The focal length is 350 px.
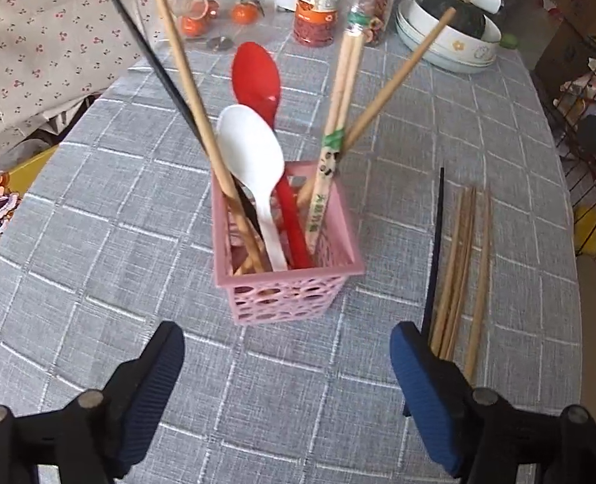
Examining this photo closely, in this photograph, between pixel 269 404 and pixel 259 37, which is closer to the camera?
pixel 269 404

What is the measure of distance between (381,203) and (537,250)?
0.19 m

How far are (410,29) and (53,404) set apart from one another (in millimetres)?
601

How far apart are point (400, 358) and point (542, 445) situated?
5.5 cm

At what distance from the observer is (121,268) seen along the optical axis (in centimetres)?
26.1

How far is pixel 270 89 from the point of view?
0.18 metres

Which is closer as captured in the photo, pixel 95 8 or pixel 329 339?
pixel 329 339

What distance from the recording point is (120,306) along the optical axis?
0.813ft

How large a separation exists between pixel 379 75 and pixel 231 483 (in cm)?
46.4

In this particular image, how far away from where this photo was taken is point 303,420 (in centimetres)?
23.0

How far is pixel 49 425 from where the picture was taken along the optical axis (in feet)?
0.20

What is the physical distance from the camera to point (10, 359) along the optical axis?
20.9cm

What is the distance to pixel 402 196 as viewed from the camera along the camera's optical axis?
0.33 metres

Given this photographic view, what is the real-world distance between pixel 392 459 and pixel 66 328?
0.895ft

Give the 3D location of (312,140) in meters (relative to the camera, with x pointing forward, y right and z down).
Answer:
(0.346, 0.015, -0.102)

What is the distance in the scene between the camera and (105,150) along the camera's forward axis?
0.31 meters

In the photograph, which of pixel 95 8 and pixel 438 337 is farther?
pixel 95 8

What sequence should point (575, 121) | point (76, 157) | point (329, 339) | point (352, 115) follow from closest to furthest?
point (329, 339) → point (76, 157) → point (352, 115) → point (575, 121)

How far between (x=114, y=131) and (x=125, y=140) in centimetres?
2.1

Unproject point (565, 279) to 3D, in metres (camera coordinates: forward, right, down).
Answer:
(0.310, 0.300, 0.043)

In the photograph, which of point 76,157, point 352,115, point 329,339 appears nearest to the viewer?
point 329,339

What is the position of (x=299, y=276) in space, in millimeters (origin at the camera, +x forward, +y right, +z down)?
(178, 1, 17)

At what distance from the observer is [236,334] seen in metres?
0.25
